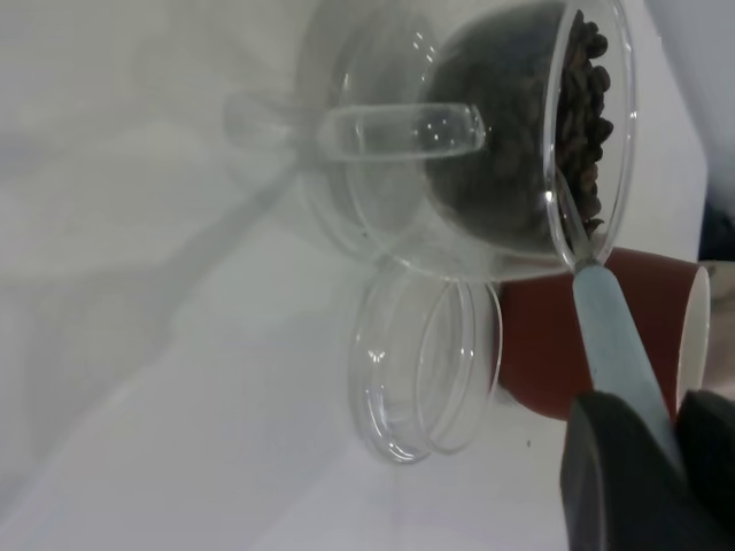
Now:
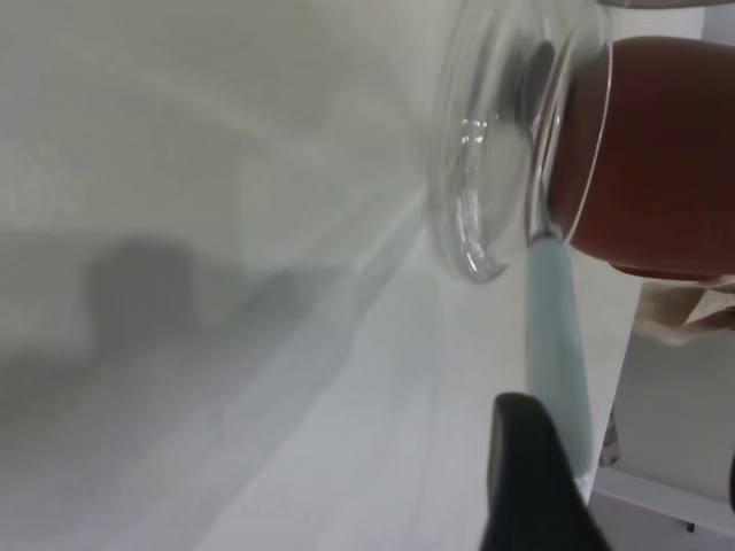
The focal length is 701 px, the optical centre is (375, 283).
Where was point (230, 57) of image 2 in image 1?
[202, 369]
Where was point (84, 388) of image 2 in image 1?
out of view
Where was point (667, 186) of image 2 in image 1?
[574, 367]
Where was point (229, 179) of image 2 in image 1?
[204, 429]
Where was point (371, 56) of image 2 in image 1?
[300, 336]
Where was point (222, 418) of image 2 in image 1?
out of view
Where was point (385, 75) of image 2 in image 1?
[312, 342]
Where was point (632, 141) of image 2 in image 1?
[545, 333]
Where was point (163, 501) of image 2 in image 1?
out of view
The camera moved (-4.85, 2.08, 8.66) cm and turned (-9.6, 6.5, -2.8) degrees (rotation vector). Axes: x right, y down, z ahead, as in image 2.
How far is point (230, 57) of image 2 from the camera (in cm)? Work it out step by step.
In image 1: (202, 369)
Lens distortion: small
With the camera's turn undone = (202, 369) rotated by (9.6, -6.5, 2.8) degrees = (115, 241)
Parallax in y = 241 - 57 = 184 px
Pixels from centre = 241 - 283 = -42 px
Depth = (focal length · move down - pixels from centre · move ahead) / parallax = (701 · 2.08 - (-42) · 8.66) / 184 = (1458.08 - (-363.72)) / 184 = 1821.8 / 184 = 9.9 cm
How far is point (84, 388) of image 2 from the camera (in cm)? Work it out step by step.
In image 1: out of view, so can't triangulate
Depth ≈ 9.1 cm
